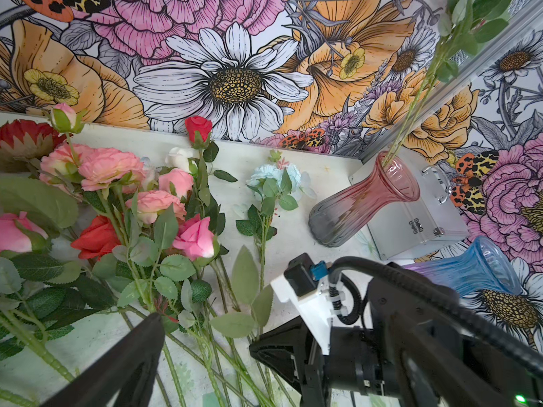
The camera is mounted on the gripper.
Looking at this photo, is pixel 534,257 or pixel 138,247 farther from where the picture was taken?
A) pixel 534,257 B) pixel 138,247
A

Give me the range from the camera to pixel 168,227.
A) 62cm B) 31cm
B

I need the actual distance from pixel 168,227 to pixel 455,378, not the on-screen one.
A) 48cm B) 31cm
B

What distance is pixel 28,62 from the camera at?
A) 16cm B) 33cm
B

